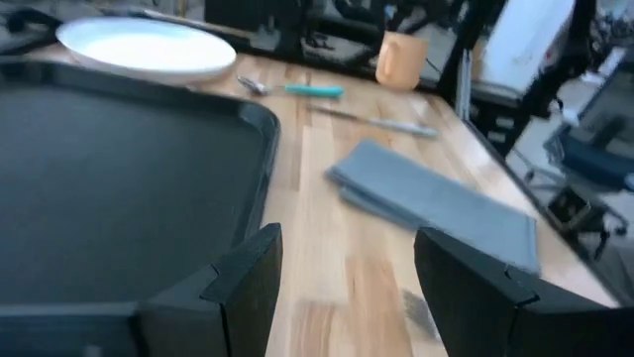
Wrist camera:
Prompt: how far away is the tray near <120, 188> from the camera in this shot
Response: ~24.6 centimetres

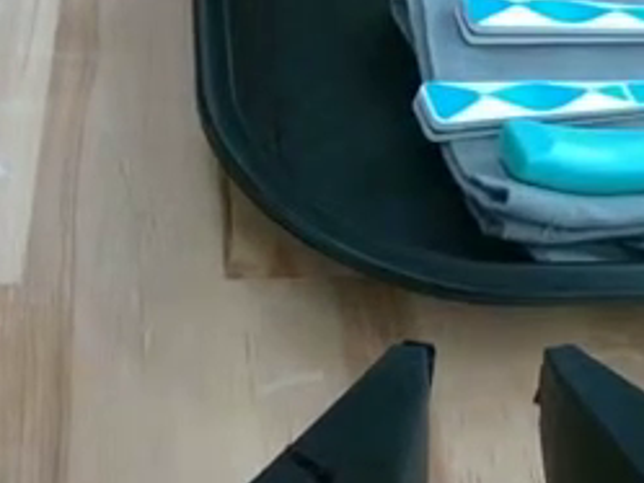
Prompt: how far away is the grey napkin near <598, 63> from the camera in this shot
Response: ~24.1 centimetres

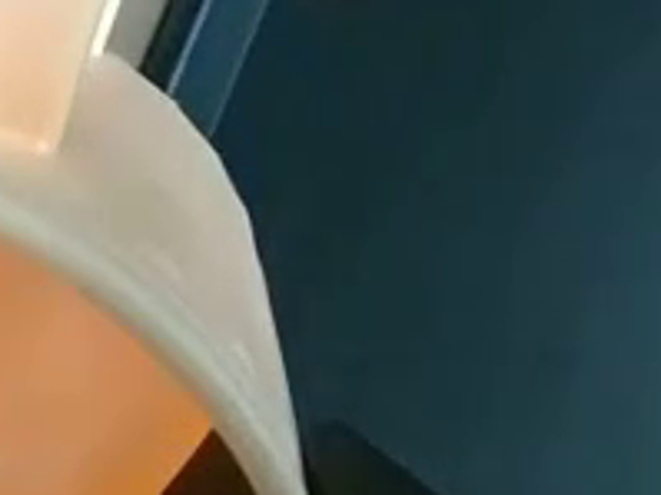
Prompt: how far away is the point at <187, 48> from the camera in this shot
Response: ~26.3 centimetres

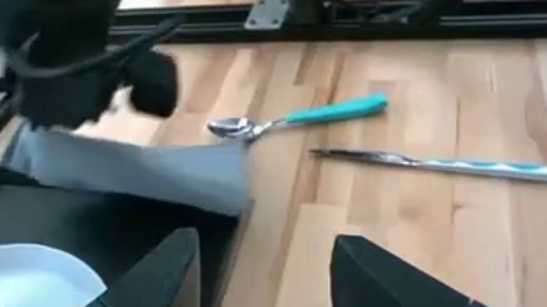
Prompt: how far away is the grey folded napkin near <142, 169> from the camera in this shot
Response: ~49.5 centimetres

